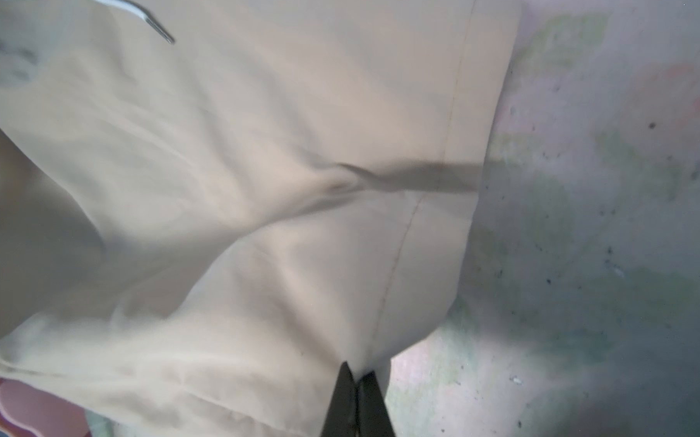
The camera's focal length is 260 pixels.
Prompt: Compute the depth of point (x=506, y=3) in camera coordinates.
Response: ~15.4 cm

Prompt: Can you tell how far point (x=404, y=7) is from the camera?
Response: ~15.8 cm

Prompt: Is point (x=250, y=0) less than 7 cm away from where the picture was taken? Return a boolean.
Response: false

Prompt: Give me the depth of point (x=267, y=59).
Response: ~16.5 cm

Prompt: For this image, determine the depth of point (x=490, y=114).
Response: ~15.2 cm

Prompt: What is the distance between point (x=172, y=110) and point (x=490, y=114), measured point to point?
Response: ~20.2 cm

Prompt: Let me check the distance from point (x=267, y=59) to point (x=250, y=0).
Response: ~3.8 cm

